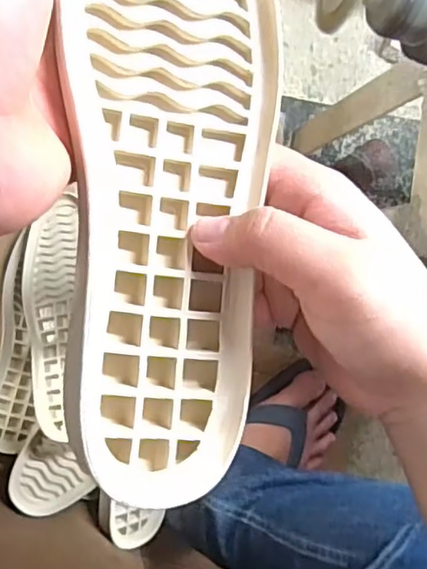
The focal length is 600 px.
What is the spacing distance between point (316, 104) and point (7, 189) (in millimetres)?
747

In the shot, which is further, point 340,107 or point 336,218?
point 340,107

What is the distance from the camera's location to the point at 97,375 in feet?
0.79

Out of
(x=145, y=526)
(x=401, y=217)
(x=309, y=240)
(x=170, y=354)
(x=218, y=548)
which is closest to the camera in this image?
(x=309, y=240)

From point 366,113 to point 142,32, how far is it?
45.4cm

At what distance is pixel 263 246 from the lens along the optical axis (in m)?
0.24

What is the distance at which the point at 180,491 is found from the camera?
9.88 inches

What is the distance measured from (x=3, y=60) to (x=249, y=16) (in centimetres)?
14.0

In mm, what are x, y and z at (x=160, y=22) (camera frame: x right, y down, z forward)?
(-23, -114, 258)

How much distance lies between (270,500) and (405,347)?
1.347ft

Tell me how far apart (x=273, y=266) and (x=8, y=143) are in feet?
0.36

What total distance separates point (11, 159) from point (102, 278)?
0.234 feet

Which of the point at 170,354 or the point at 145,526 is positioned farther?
the point at 145,526

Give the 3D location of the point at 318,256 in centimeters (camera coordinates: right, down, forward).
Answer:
(3.8, -1.1, 22.9)

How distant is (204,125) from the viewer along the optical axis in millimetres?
265

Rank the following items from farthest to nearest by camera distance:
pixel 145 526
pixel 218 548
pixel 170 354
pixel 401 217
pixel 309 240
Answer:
pixel 145 526, pixel 218 548, pixel 401 217, pixel 170 354, pixel 309 240

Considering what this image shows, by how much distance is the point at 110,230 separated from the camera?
244 mm

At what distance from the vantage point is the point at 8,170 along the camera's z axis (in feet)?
0.60

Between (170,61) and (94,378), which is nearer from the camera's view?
(94,378)

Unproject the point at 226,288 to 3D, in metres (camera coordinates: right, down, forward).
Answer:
(0.005, 0.001, 0.267)

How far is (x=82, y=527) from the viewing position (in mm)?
672

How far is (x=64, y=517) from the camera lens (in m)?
0.68

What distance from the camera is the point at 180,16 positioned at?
0.857 feet
